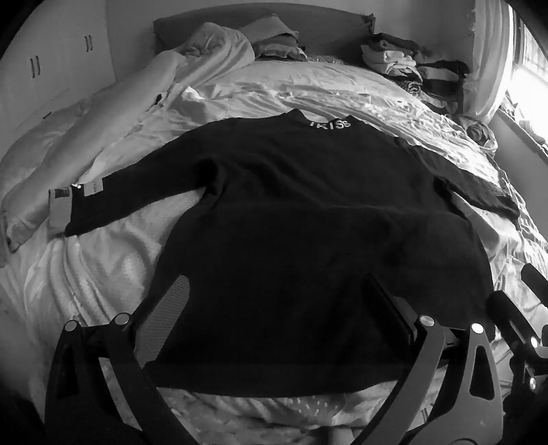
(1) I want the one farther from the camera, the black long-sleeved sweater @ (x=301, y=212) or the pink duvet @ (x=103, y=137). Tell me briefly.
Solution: The pink duvet, by depth.
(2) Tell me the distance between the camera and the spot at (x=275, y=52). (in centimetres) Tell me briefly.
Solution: Depth: 124.5 cm.
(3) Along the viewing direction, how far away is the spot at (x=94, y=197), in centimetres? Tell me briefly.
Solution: Around 26.4 cm.
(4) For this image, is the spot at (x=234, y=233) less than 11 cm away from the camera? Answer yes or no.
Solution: no
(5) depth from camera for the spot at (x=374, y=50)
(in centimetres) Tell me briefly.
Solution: 122.5 cm or so.
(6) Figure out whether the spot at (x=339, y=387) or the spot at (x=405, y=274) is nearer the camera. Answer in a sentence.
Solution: The spot at (x=339, y=387) is nearer the lens.
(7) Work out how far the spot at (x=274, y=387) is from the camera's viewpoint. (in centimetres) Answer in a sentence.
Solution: It's roughly 12.5 cm from the lens.
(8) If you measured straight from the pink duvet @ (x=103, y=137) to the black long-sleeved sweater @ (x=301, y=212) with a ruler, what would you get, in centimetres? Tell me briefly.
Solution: approx 50.2 cm
